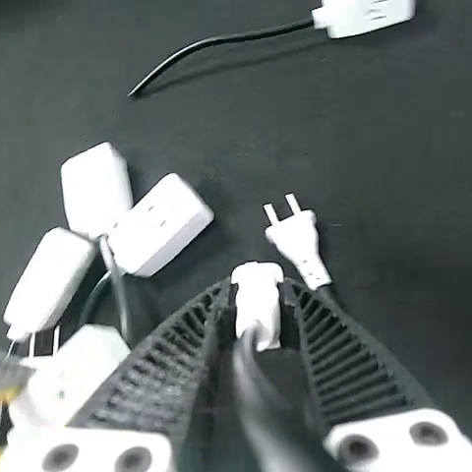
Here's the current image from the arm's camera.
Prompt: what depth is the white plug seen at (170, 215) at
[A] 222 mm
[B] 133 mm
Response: [A]

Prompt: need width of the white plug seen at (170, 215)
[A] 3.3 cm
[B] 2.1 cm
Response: [A]

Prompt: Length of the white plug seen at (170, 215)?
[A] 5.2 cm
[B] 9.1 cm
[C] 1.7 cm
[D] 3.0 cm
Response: [A]

